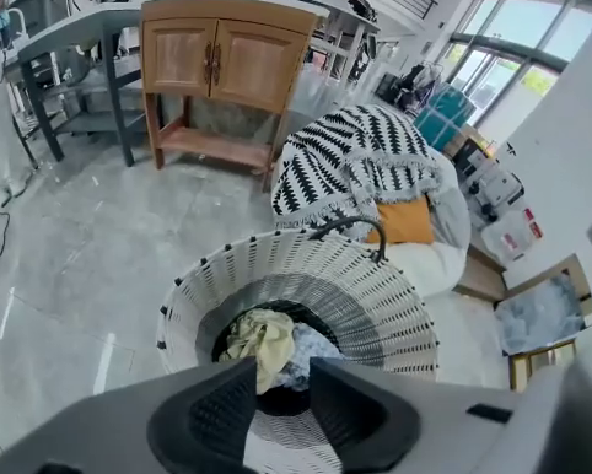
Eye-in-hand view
Of the black-and-white patterned blanket located at [353, 166] and the round black-and-white woven basket located at [382, 296], the one sitting further away is the black-and-white patterned blanket.
Measured from the camera, the spot at [364, 200] is 24 inches away.
Taking depth into account, the round black-and-white woven basket located at [382, 296] and the black-and-white patterned blanket located at [353, 166] are 17 inches apart.
The camera sees the spot at [116, 330] at a depth of 16 inches.
The range from the camera to the spot at [179, 313] is 8 inches.
